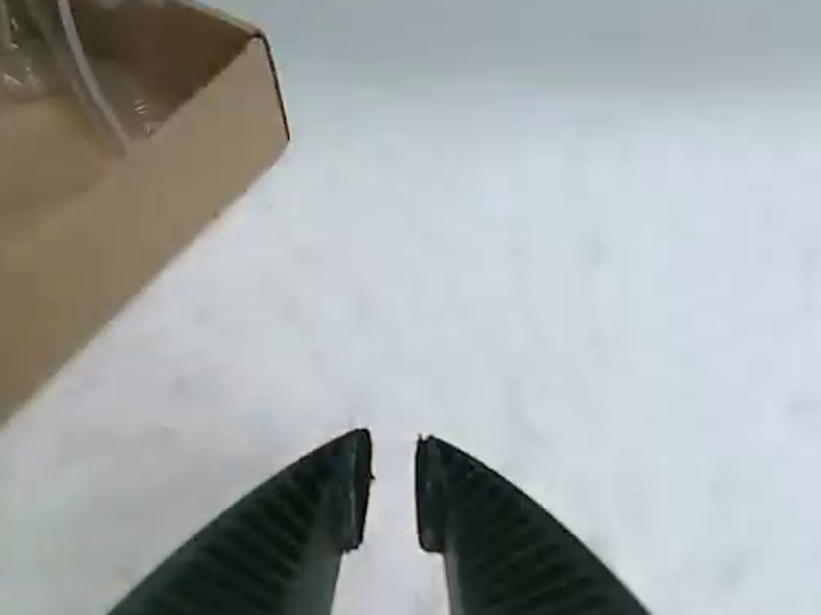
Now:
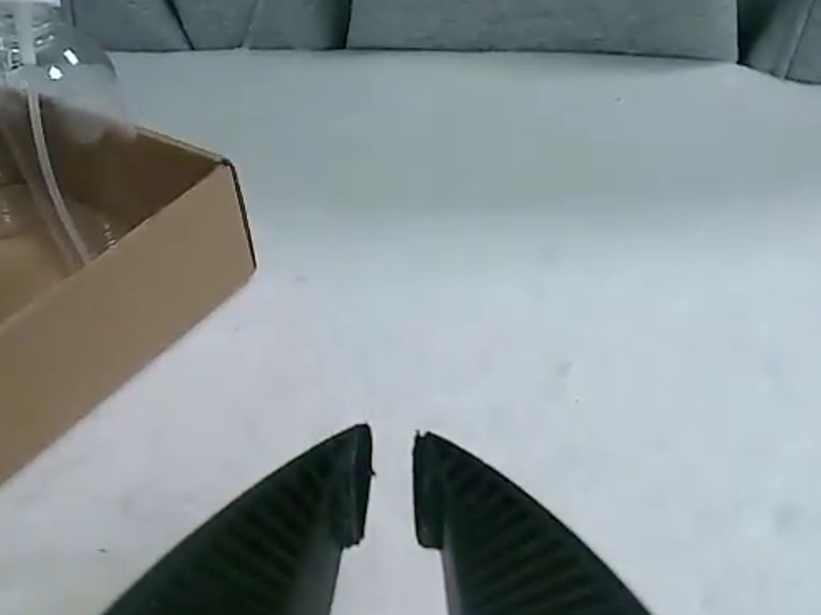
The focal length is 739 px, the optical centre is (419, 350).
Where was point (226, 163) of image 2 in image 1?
[259, 36]
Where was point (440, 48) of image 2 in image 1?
out of view
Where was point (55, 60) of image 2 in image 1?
out of view
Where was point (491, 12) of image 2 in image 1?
out of view
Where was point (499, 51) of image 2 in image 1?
out of view
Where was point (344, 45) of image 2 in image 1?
out of view
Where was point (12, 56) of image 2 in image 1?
out of view
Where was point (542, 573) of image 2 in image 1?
on the gripper
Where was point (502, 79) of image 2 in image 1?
out of view
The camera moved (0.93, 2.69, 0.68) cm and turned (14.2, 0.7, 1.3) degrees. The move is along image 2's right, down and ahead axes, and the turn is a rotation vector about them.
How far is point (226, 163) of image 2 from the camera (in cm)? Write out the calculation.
In image 1: (259, 36)
Lens distortion: small
With the camera's turn undone = (259, 36) rotated by (-14.2, -0.7, -1.3) degrees = (256, 238)
Disparity in y = 238 - 163 = 75 px
Pixels from centre = 238 - 350 = -112 px
Depth = (focal length * move down - pixels from centre * move ahead) / disparity = (739 * 2.69 - (-112) * 0.68) / 75 = (1987.91 - (-76.16)) / 75 = 2064.07 / 75 = 27.5 cm
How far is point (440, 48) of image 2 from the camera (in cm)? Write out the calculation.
In image 1: out of view, so can't triangulate
Depth by eye: about 43.7 cm
